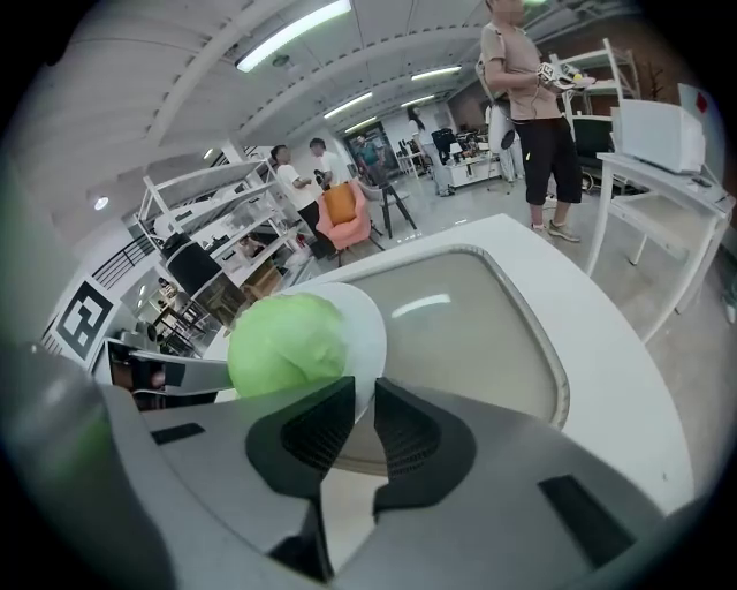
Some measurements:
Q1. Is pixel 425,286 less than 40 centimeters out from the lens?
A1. yep

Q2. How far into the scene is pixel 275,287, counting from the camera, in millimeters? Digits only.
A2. 2018

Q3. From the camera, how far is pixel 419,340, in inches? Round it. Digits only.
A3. 7

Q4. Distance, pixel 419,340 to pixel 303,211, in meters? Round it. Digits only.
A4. 2.44

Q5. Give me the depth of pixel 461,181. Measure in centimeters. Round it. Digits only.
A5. 248

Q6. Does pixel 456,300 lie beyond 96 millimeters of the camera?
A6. yep

